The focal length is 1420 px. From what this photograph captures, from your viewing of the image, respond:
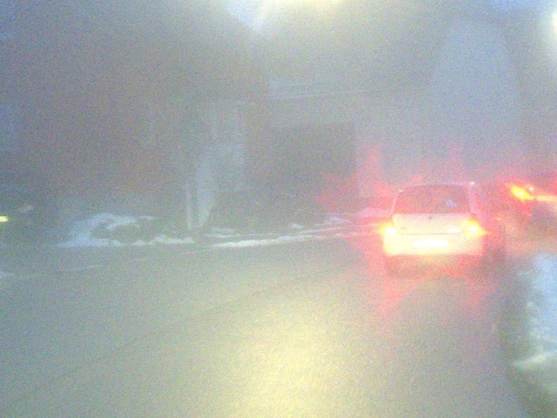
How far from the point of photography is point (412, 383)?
34.6 ft

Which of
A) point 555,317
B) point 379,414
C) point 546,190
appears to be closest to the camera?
point 379,414

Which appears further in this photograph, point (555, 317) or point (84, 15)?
point (84, 15)

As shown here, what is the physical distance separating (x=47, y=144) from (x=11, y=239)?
233 inches

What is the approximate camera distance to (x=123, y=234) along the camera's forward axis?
3012 centimetres

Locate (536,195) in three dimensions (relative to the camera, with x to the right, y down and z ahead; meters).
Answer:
(6.06, -0.32, 33.39)

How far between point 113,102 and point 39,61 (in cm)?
231

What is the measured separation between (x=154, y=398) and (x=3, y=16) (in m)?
27.7

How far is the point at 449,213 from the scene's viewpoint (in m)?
21.2

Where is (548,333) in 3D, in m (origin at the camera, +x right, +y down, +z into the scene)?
(2.43, 1.11, 12.88)

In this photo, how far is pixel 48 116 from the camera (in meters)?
35.4

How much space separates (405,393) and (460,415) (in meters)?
0.81

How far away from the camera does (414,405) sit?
987 cm

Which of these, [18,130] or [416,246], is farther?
[18,130]

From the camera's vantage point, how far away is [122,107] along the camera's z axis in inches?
1378

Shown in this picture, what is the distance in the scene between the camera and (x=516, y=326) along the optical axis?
47.5 feet

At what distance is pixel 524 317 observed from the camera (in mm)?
15261

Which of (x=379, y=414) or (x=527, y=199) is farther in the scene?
(x=527, y=199)

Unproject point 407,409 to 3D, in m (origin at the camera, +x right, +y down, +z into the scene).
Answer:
(0.88, 1.37, 9.76)

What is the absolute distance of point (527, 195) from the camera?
109 feet

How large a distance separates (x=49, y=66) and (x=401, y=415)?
27.2m

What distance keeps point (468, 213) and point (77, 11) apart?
16.8 metres

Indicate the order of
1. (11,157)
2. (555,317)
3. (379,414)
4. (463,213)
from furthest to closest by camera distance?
(11,157), (463,213), (555,317), (379,414)
